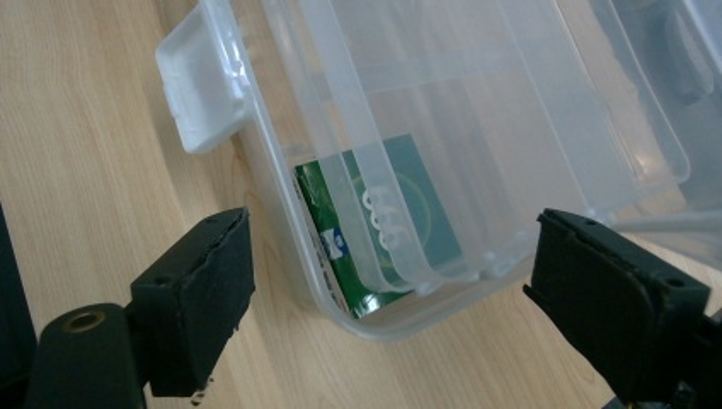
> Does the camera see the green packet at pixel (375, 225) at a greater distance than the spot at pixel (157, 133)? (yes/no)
No.
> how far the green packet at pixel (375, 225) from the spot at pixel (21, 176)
About 21.2 cm.
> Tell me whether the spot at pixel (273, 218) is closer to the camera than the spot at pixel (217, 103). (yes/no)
No.
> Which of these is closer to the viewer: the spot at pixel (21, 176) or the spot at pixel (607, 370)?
The spot at pixel (607, 370).
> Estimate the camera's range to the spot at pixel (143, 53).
About 26.2 cm.
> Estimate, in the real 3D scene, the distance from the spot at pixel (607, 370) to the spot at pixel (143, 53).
About 31.1 cm.
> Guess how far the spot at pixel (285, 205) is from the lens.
About 17.1 cm.
